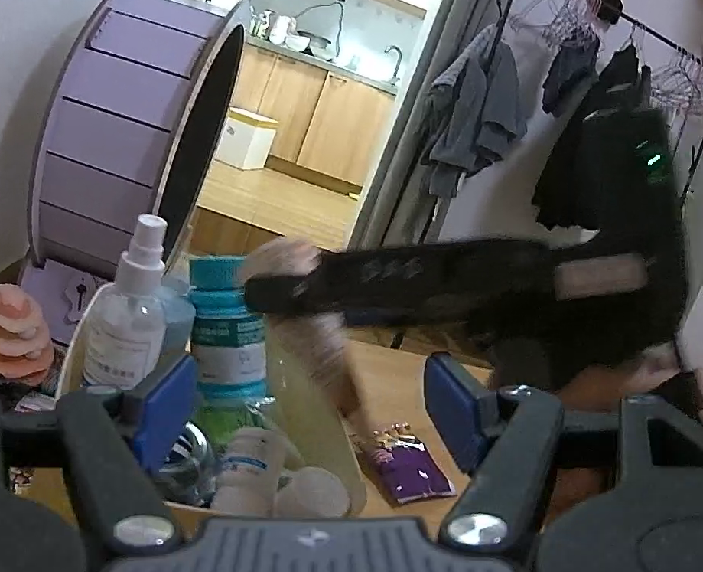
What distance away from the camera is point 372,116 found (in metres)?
3.42

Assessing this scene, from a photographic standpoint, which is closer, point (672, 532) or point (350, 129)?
point (672, 532)

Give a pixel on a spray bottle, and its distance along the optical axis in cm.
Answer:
(131, 314), 25.1 cm

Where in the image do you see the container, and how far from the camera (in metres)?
[318, 429], 0.288 metres

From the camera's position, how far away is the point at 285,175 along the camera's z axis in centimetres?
335.8

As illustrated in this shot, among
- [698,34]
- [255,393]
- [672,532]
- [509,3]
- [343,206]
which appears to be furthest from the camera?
[343,206]

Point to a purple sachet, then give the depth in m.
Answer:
[410, 471], 0.373 m

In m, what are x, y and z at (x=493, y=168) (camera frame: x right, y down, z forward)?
(0.555, -0.444, 2.128)

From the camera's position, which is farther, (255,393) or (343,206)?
(343,206)

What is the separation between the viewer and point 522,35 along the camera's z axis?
194.3 cm

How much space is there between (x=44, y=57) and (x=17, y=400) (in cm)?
73.6

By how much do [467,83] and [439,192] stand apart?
14.79 inches

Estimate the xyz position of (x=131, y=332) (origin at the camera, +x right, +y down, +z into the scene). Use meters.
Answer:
(-0.101, 0.023, 0.251)

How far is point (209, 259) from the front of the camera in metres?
0.32

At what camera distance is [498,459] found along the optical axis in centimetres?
8.3

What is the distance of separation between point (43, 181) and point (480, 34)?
4.777 feet

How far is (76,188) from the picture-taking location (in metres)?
1.01

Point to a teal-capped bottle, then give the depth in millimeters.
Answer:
[226, 329], 318 millimeters

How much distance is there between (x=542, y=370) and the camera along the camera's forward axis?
200mm

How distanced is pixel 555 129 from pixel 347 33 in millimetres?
2148

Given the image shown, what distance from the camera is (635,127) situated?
183mm
